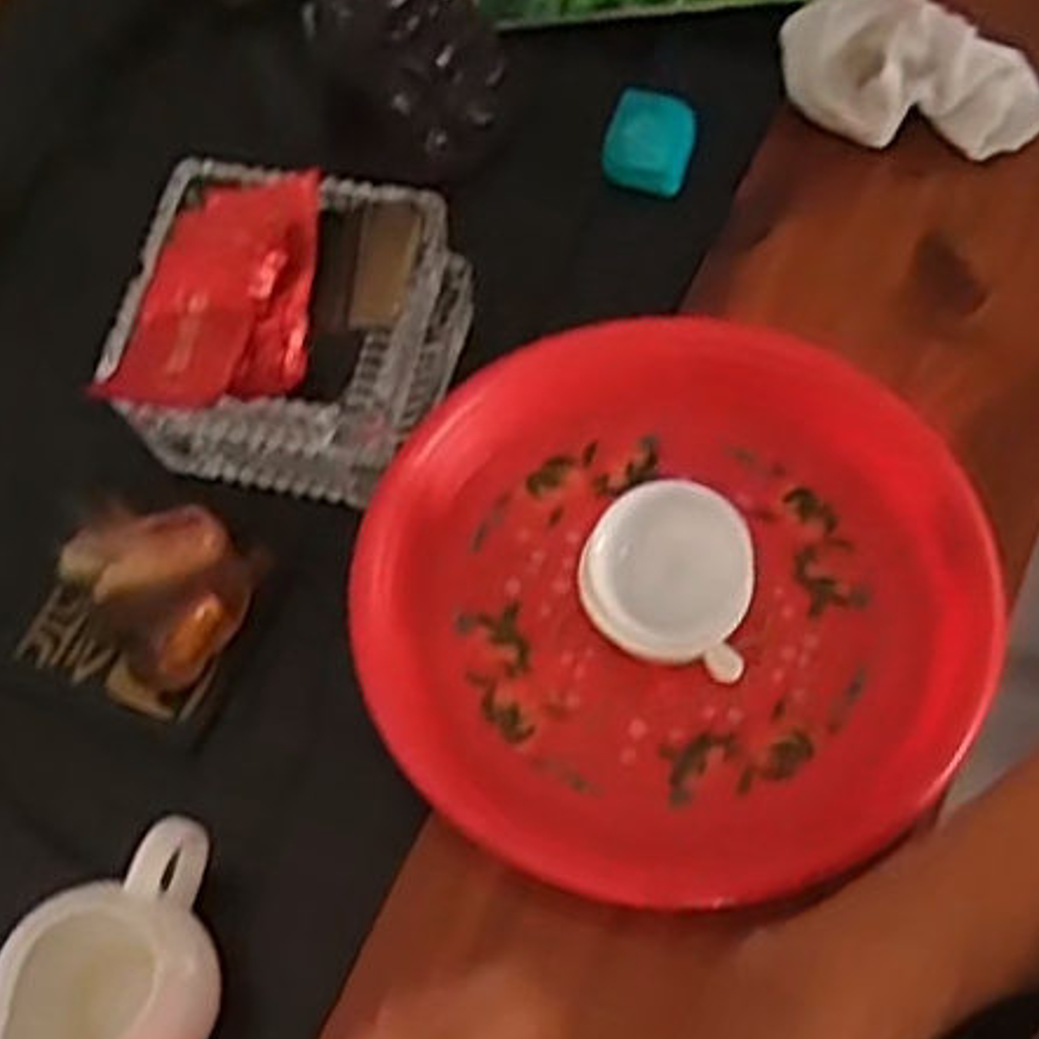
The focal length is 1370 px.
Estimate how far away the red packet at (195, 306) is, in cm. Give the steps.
Opposite edges: (212, 186), (210, 407)
Physical span: about 9.2 cm
Apparent span = sqrt((212 - 210)^2 + (407 - 186)^2) = 221 px
Depth = focal length * physical span / apparent span = 1370 * 9.2 / 221 = 57.0 cm
